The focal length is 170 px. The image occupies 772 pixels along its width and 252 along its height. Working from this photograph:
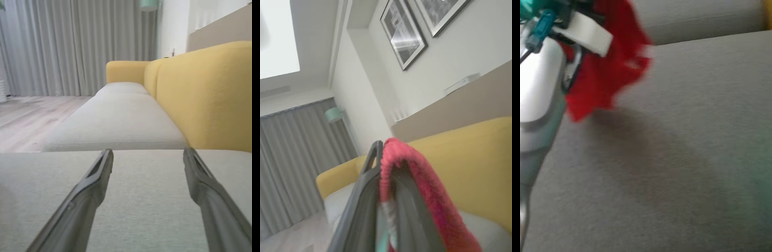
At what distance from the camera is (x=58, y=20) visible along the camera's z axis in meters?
3.48

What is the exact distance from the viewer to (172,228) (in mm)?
225

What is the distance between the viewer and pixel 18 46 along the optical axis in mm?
3613

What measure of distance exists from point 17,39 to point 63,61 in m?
0.89

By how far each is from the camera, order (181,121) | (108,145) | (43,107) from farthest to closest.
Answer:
(43,107) → (181,121) → (108,145)

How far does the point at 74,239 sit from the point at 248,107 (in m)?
0.63

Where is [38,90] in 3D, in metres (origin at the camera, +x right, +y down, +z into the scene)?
(-1.796, -0.719, 3.848)

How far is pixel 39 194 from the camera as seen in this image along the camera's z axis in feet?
0.99

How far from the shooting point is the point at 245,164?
0.39 metres

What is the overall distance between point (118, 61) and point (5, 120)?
5.886ft

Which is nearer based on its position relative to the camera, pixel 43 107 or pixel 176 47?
pixel 176 47

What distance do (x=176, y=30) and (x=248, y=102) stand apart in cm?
193.1

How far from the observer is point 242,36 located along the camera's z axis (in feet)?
2.85

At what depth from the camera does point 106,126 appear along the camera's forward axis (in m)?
0.73

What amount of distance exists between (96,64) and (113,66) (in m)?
0.95

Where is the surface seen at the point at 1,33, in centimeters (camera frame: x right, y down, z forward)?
(-232.3, -173.8, 355.0)

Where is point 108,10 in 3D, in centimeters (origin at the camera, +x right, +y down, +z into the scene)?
(-31.3, -214.1, 342.1)

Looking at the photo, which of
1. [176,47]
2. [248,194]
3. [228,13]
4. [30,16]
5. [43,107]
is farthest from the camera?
[30,16]

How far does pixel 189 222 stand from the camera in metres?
0.23

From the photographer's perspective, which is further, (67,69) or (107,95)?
(67,69)

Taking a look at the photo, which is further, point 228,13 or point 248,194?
point 228,13

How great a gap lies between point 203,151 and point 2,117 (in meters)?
2.54

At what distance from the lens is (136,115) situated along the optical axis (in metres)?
0.86
